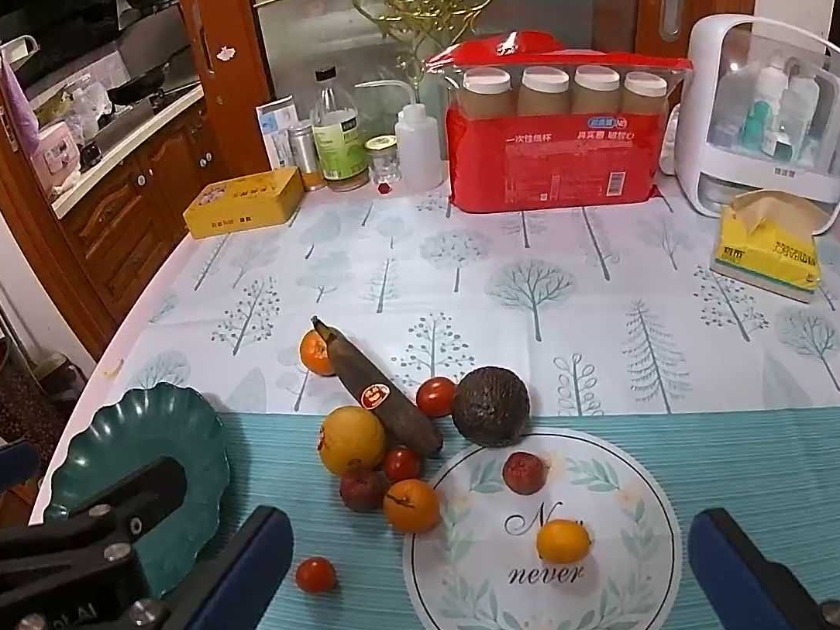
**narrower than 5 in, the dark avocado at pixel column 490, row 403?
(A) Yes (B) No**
A

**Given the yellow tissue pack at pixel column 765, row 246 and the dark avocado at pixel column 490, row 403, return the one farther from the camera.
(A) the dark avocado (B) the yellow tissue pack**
B

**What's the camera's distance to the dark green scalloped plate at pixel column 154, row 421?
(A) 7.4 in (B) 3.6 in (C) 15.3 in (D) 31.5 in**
C

